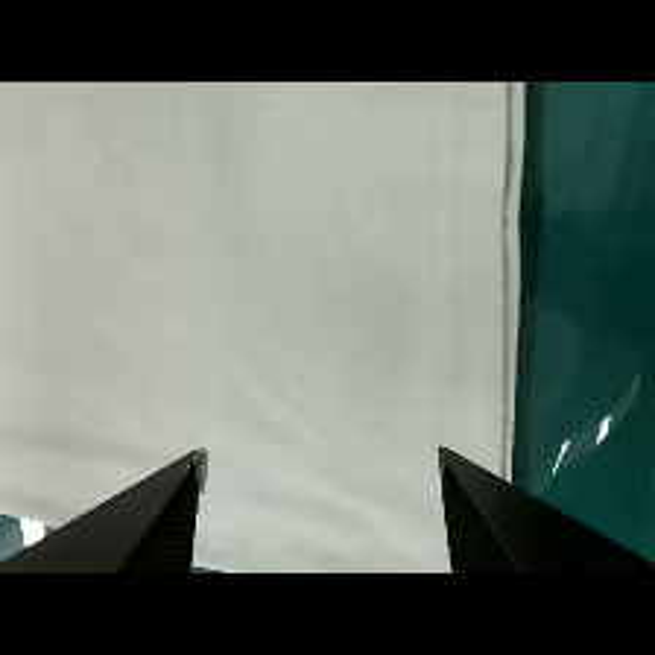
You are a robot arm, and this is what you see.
What is the depth value of pixel (296, 396) (cm)? Answer in JSON.
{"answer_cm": 26.1}
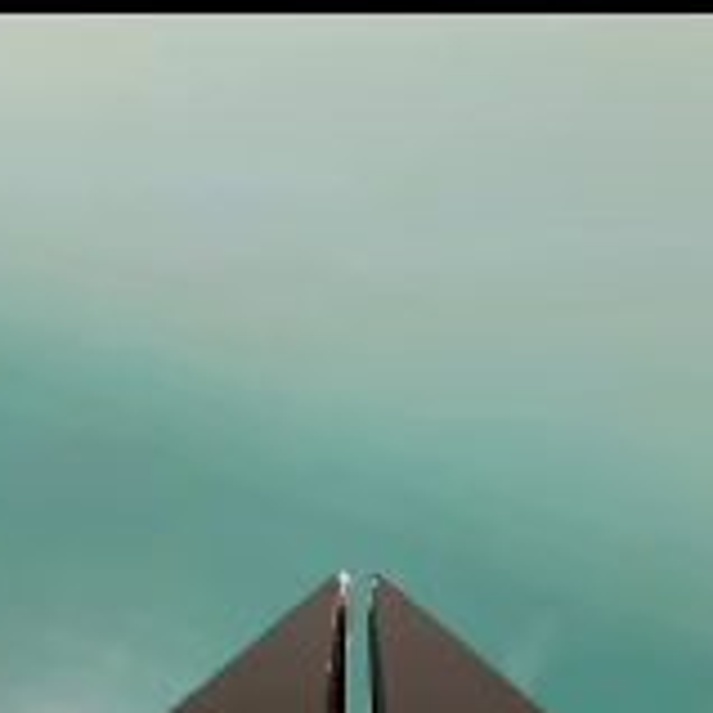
What is the depth value of pixel (123, 544) (cm)? Answer in JSON.
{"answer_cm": 37.9}
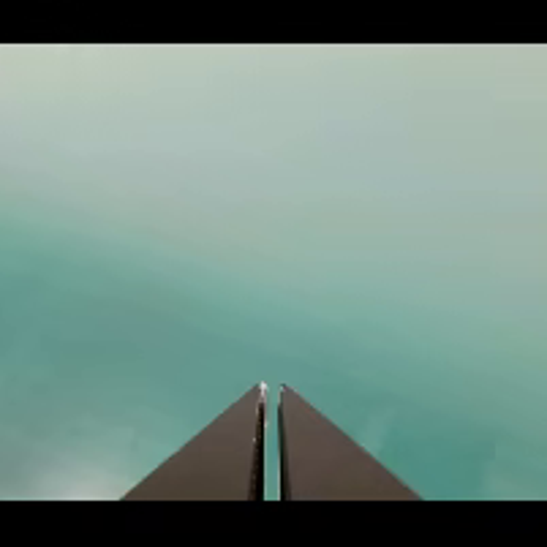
What is the depth value of pixel (436, 431) (cm)? Answer in JSON.
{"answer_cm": 35.7}
